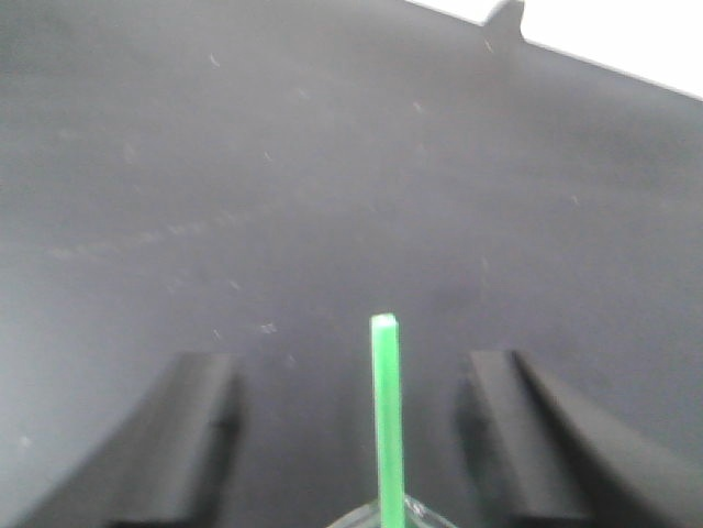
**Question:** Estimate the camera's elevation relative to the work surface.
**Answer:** It's 7.9 in up.

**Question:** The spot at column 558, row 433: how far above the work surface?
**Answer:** Its height is 4.4 in.

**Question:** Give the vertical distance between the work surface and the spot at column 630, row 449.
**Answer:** Its height is 4.8 in.

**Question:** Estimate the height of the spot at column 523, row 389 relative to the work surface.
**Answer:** Its height is 4.1 in.

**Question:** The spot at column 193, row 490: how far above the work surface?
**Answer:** It's 4.7 in up.

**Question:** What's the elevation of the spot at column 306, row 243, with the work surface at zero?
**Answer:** It's 0.0 in up.

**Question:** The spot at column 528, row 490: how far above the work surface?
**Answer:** Its height is 4.7 in.

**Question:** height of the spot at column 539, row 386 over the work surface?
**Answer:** Its height is 4.3 in.

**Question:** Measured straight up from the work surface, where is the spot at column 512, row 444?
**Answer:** Its height is 4.4 in.

